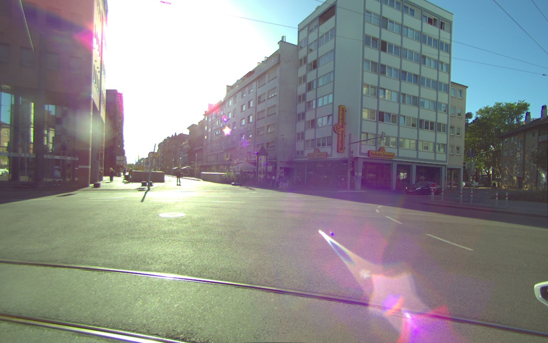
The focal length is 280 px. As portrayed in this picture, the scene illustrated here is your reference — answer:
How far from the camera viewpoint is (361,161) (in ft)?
125

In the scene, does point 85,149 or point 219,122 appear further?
point 219,122

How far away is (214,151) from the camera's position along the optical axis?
75634 millimetres

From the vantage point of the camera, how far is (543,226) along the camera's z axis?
10271 millimetres

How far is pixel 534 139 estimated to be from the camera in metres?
57.4

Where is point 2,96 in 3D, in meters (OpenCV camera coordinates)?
(-19.95, -5.41, 20.48)

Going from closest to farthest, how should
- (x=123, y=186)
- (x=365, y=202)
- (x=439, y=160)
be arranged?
(x=365, y=202)
(x=123, y=186)
(x=439, y=160)

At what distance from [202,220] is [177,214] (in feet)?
3.94

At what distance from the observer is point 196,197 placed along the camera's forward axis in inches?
564

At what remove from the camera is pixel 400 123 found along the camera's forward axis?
1456 inches

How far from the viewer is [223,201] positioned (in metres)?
12.7

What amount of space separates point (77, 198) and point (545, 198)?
3245 cm

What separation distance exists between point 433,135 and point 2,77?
46.1 m

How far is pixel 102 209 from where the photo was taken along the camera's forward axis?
898 cm

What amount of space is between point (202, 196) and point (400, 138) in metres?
30.3

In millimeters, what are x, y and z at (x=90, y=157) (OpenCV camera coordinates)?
(-17534, -1475, 26622)

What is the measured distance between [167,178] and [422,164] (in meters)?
36.8

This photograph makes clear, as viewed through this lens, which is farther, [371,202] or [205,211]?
[371,202]

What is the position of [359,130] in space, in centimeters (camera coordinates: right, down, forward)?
(986, -487, 3336)

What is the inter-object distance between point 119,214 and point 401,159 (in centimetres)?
3579

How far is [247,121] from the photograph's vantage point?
54.9 meters

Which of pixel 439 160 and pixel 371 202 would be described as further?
pixel 439 160

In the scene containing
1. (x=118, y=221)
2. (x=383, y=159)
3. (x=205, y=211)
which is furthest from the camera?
(x=383, y=159)
